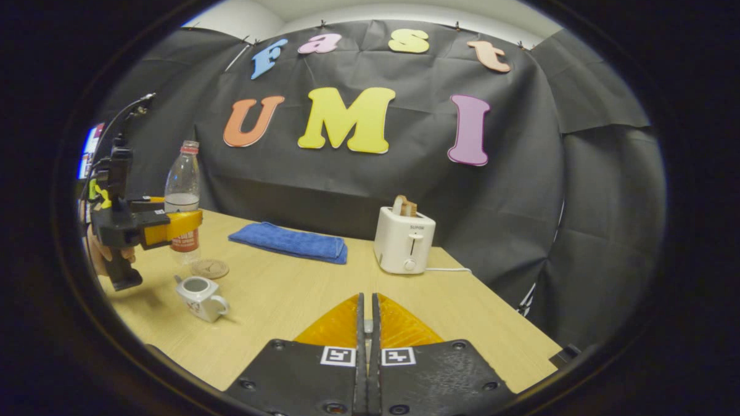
<question>What's the depth of the round coaster at (x=209, y=268) in this frame?</question>
<answer>33.5 cm.</answer>
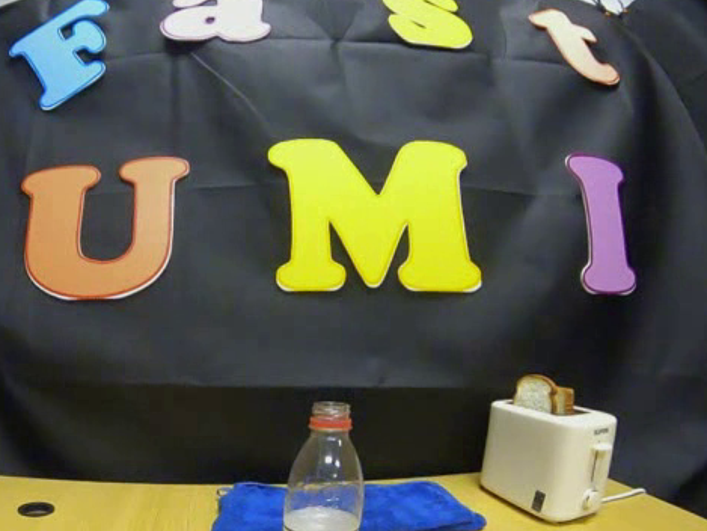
<question>What's the depth of the spot at (x=196, y=38) in this frame?</question>
<answer>83.4 cm.</answer>
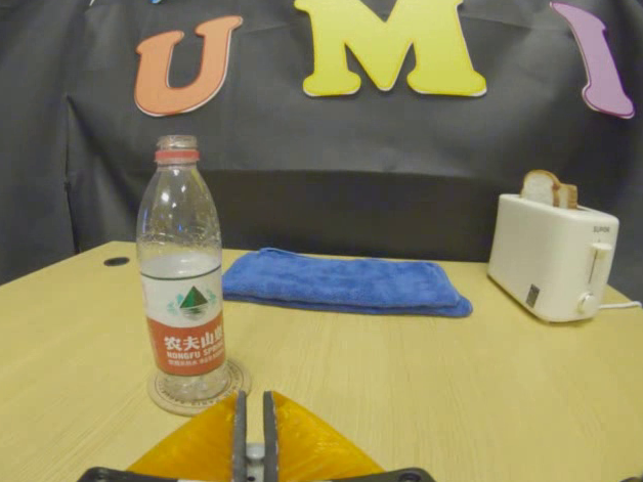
<question>What's the depth of the spot at (x=4, y=385) in this frame?</question>
<answer>19.6 cm.</answer>
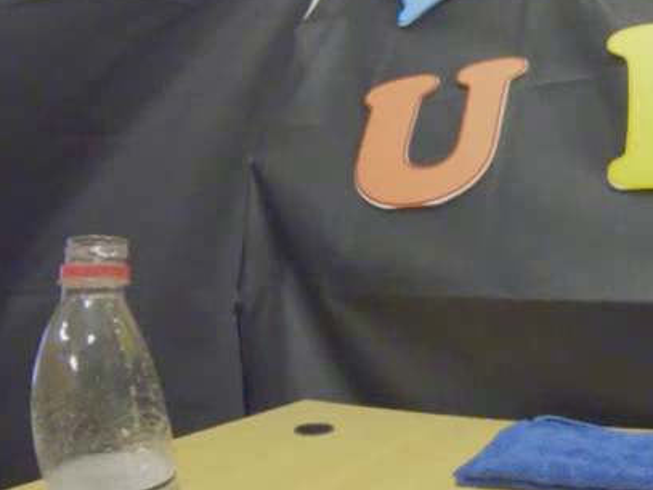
<question>What's the depth of the spot at (x=235, y=222) in this frame?</question>
<answer>102.4 cm.</answer>
